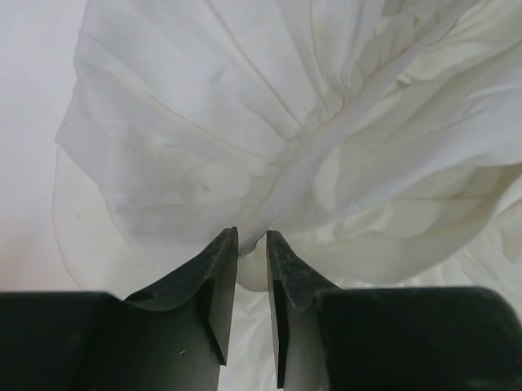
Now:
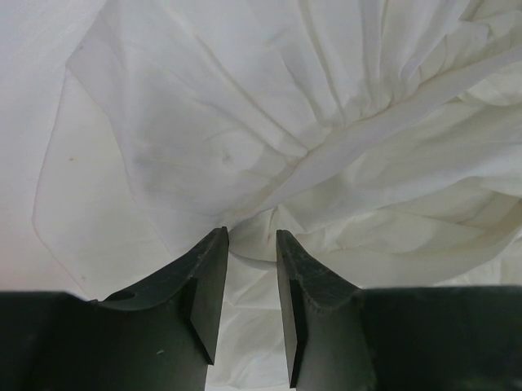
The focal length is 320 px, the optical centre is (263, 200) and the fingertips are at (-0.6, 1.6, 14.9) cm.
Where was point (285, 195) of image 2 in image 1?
[272, 211]
